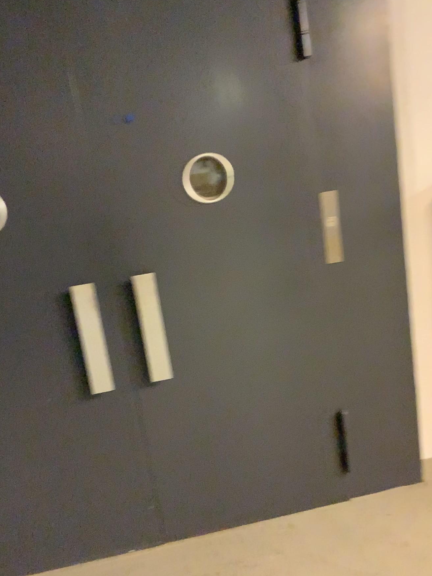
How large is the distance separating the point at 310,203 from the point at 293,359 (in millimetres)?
668

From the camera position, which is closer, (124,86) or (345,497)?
(124,86)

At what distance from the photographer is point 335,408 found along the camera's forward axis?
2.35m

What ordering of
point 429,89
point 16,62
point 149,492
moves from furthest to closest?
point 149,492 → point 429,89 → point 16,62

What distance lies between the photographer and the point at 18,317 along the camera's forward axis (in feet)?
6.81

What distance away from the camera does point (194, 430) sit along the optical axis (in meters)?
2.27

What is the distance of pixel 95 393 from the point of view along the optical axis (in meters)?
2.17

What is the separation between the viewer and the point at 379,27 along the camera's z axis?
207 cm

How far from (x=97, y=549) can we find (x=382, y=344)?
1.54 m

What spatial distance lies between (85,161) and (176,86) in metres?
0.45

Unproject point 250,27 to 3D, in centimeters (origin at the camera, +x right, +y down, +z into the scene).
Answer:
(13, -99, 200)

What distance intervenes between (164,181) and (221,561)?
1.57m

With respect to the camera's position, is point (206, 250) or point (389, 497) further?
point (389, 497)

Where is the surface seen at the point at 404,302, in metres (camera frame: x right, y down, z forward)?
(0.83, 0.06, 2.31)

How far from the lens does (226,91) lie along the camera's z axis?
2.04m

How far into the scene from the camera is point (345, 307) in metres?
2.27

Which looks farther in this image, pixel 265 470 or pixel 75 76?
pixel 265 470

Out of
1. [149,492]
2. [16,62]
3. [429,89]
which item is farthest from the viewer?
[149,492]

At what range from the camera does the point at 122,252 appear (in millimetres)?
2092

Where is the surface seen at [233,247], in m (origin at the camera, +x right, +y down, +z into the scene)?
(0.07, -0.16, 2.15)

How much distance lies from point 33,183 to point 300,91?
1093 mm

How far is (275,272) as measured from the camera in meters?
2.19

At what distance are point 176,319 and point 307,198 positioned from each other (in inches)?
28.9
